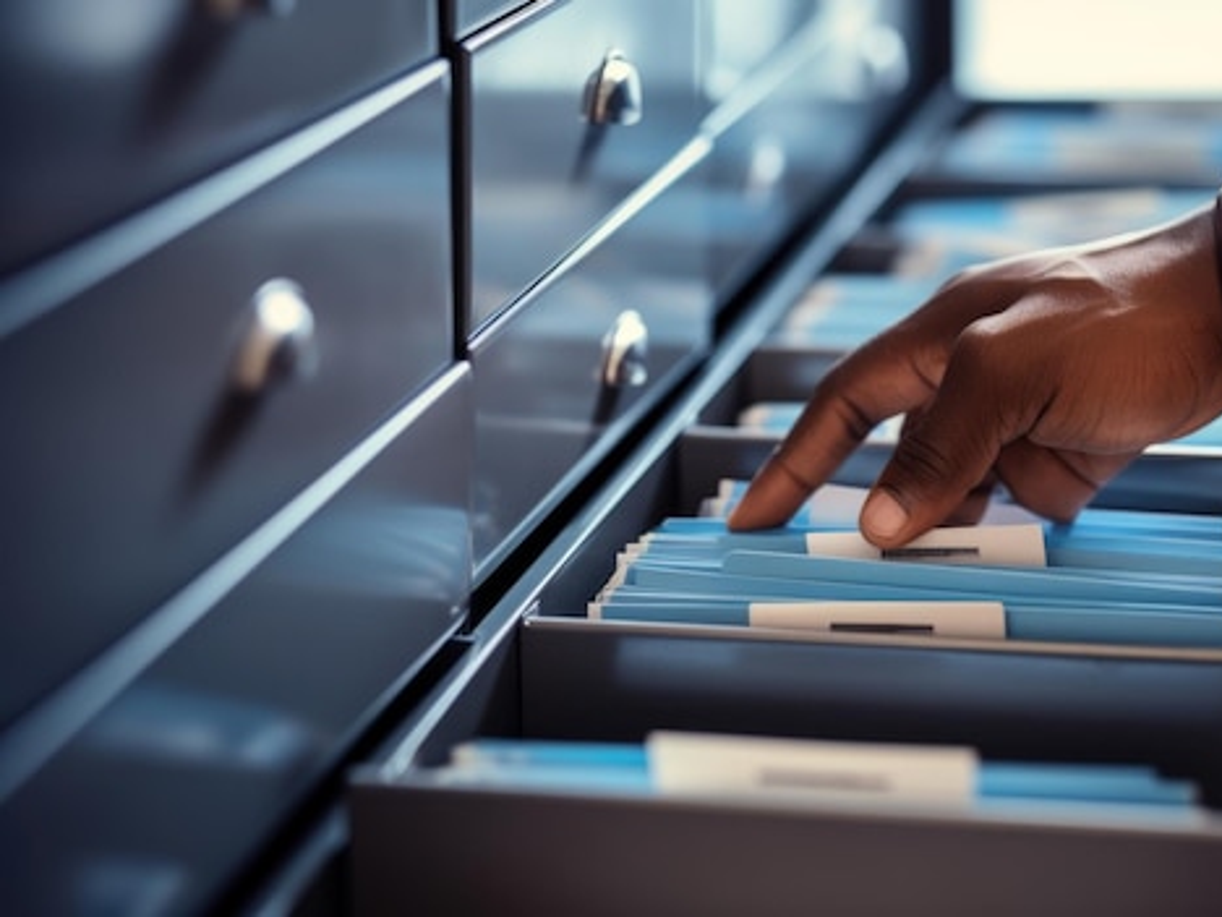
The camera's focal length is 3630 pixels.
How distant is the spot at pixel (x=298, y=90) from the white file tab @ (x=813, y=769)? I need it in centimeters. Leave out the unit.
22.0
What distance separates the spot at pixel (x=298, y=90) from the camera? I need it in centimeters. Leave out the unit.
93.9
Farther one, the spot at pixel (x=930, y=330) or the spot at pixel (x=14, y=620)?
spot at pixel (x=930, y=330)
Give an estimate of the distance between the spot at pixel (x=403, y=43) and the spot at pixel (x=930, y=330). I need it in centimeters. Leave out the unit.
25.1
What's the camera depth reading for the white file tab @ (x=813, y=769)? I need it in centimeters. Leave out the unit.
91.7
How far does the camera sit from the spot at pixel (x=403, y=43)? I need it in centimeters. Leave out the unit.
100.7
